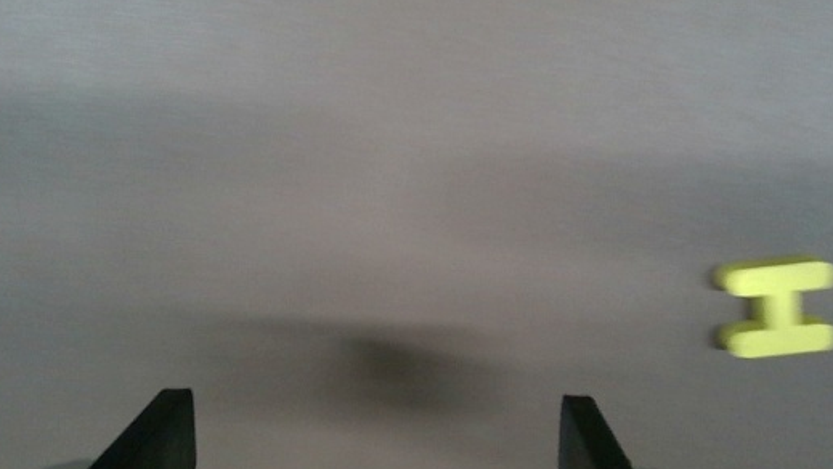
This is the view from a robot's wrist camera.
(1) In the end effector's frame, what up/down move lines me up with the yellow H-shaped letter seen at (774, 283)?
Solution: 30 mm up.
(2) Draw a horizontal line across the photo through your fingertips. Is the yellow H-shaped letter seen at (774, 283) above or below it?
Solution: Above.
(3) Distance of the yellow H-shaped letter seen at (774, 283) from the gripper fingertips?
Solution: Approximately 130 mm.
